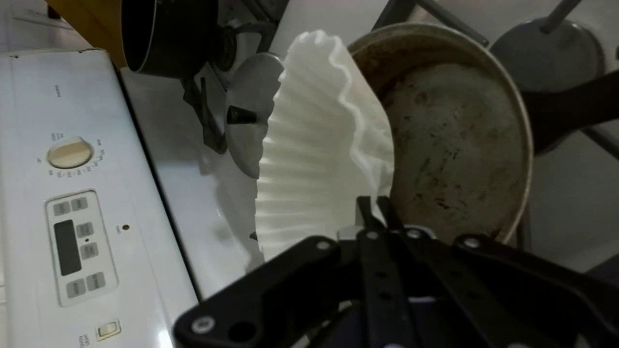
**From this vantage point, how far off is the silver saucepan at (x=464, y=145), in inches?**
9.4 inches

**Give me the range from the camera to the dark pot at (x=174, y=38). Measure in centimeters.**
46.3 centimeters

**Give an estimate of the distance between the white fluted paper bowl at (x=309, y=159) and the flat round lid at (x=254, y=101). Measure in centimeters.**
25.0 centimeters

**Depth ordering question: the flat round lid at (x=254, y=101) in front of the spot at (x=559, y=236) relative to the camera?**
no

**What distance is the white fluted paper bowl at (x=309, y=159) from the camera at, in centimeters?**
21.9 centimeters

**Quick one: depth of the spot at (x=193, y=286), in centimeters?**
44.5 centimeters

